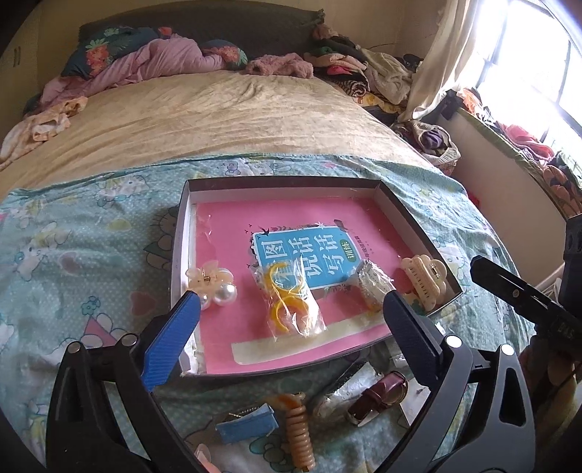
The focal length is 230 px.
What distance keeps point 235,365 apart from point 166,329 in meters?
0.110

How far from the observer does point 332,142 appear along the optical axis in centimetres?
51.2

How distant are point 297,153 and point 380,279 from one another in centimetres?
30.9

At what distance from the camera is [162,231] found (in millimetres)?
235

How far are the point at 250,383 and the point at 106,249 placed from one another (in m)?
0.211

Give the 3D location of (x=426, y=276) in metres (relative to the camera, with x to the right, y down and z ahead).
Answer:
(0.159, 0.048, 0.227)

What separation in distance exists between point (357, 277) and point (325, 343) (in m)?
0.076

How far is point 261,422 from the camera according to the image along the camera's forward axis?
115mm

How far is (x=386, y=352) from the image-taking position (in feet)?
0.634

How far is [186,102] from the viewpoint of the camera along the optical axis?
0.560 metres

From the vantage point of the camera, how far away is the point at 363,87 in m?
1.274

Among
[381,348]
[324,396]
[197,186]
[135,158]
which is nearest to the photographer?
[324,396]

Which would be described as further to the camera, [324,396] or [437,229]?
[437,229]

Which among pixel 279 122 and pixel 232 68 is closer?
pixel 279 122

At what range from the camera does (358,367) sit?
0.173 metres

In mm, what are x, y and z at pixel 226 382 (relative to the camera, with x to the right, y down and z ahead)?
(-49, 113, 143)

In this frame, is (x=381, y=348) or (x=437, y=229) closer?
(x=381, y=348)

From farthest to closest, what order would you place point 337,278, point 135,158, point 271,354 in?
1. point 135,158
2. point 337,278
3. point 271,354

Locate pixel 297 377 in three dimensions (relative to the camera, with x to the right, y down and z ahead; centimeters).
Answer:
(0.5, 11.7, 16.1)

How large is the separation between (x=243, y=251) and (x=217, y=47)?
1.389 metres

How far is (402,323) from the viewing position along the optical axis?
0.087m

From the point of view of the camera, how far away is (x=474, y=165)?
1.225 meters

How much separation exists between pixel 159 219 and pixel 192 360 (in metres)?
0.177
